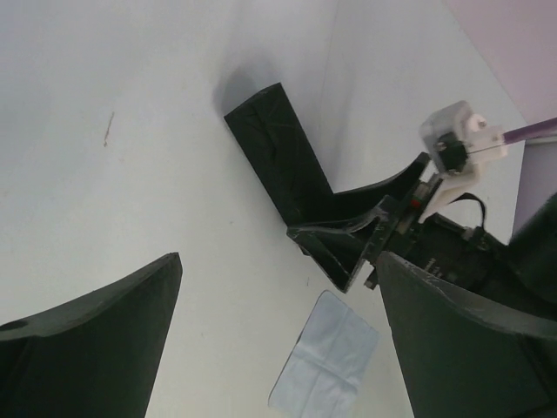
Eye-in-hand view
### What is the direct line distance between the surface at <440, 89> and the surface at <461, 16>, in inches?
Approximately 5.4 inches.

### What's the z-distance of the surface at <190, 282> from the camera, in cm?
27.5 centimetres, roughly.

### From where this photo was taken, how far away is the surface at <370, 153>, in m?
Looks like 0.422 metres.

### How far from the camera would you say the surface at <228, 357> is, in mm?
Its depth is about 303 millimetres.

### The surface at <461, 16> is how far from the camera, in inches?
I'd say 21.7 inches.

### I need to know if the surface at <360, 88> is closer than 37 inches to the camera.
yes

